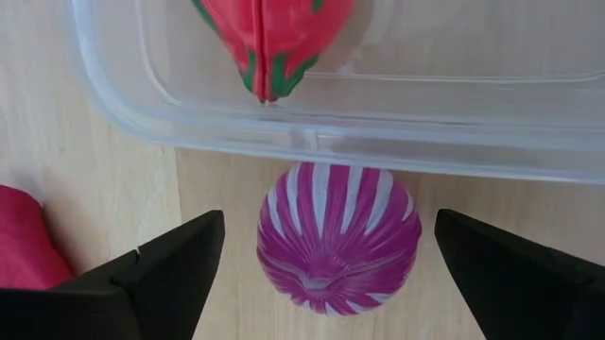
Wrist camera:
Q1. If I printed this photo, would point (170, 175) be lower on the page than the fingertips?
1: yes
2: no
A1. 2

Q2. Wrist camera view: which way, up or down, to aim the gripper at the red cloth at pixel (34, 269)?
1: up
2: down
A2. 2

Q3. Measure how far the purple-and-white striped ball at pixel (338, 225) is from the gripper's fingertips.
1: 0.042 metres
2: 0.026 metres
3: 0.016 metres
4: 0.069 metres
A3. 2

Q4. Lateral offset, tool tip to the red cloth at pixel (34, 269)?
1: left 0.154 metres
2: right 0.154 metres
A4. 1

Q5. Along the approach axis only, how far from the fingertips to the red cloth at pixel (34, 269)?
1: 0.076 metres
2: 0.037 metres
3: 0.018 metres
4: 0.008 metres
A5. 2

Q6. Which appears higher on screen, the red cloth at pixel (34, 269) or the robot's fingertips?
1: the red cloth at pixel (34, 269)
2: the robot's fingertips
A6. 2

